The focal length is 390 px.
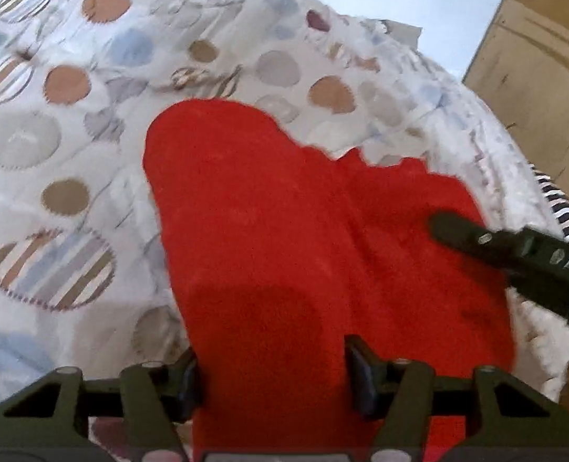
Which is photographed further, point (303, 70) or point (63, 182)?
point (303, 70)

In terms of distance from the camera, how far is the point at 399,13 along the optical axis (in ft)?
3.941

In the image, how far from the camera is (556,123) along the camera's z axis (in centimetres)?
91.8

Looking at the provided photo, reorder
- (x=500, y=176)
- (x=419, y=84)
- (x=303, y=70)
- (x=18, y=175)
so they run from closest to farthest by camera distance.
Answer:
(x=18, y=175) < (x=303, y=70) < (x=500, y=176) < (x=419, y=84)

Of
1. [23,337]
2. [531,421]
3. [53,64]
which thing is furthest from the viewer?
[53,64]

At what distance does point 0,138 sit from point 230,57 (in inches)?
10.83

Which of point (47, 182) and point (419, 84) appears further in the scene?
point (419, 84)

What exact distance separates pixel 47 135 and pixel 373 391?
0.312 meters

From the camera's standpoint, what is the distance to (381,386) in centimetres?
9.9

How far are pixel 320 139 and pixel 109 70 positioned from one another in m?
0.233

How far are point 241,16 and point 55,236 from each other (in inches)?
14.44

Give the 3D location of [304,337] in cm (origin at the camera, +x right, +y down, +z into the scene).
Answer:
(0.7, 3.5, 12.7)

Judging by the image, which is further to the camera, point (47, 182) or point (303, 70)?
point (303, 70)

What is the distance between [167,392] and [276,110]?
35.4 cm

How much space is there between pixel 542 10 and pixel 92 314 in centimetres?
147.0

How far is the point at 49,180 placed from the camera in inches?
9.95

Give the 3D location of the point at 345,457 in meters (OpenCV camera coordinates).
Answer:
(0.011, 0.039, 0.058)

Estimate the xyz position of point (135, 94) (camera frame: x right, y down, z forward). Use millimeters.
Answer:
(-147, -138, 353)

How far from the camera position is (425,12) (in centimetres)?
119.7

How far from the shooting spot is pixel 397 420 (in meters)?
0.071

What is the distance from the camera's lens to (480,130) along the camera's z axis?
561 mm

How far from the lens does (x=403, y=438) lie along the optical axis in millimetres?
64

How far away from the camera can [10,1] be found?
0.340m
